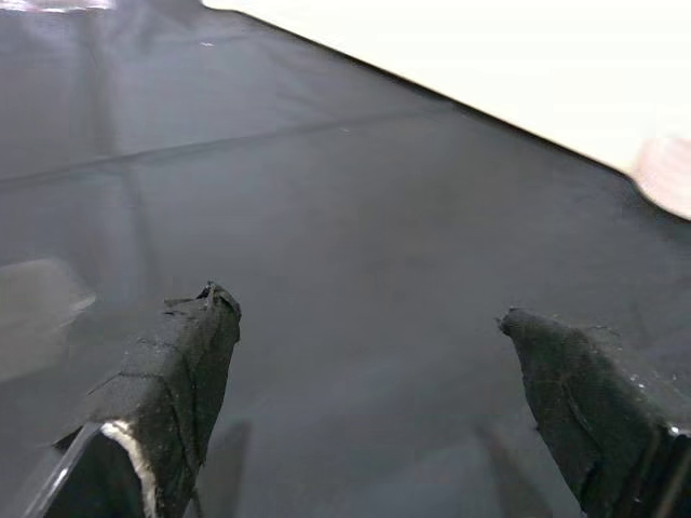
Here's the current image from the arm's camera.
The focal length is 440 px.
Depth order question: does the surface at x=658, y=141 come after the surface at x=566, y=140 going away from the camera? Answer yes or no.
no

Depth order question: does the surface at x=258, y=111 come after the surface at x=408, y=232 going away from the camera? Answer yes or no.
yes

Depth order question: does the surface at x=83, y=255 come after the surface at x=211, y=130 going away from the camera? Answer yes or no.
no

